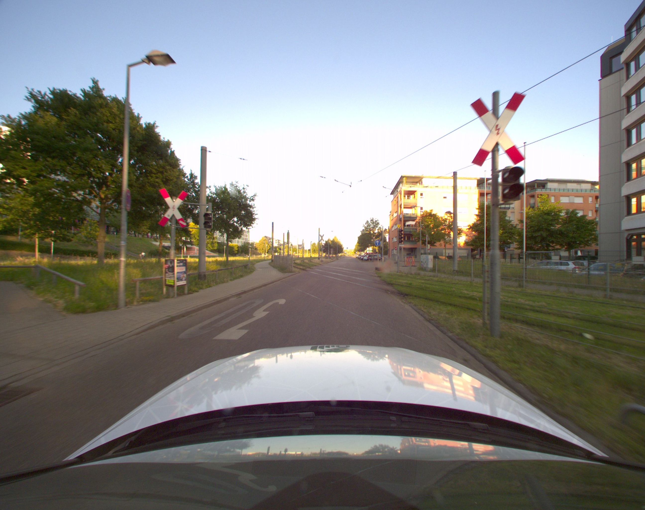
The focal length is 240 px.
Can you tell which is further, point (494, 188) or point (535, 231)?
point (535, 231)

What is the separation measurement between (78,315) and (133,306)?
1129 mm

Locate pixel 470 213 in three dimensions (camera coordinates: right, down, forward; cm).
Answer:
(2915, -807, 4894)

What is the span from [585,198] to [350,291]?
226 ft

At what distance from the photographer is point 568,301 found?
7.36 metres

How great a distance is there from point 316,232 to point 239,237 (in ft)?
85.7

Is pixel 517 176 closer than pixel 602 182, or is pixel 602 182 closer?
pixel 517 176

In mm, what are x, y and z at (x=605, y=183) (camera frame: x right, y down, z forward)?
(30412, -7581, 26334)

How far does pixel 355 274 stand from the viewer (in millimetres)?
18317

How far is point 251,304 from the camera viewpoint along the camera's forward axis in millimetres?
7460

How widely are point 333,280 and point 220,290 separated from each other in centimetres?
648

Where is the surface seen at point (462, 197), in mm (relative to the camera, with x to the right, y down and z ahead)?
(27498, -11258, 48972)

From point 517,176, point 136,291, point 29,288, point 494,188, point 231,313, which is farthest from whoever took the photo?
point 29,288

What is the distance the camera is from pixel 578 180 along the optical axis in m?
50.9

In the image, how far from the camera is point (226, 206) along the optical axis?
27886 mm

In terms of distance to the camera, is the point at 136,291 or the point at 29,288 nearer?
the point at 136,291

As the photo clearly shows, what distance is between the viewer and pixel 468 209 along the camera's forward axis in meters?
49.0

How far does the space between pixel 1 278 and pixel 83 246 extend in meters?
56.3

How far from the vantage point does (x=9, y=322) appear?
487 centimetres

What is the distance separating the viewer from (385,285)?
468 inches

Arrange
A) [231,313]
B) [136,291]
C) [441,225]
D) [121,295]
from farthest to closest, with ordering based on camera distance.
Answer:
[441,225] → [136,291] → [121,295] → [231,313]

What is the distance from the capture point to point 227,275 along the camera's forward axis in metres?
14.5

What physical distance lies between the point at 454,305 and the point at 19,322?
9885 millimetres
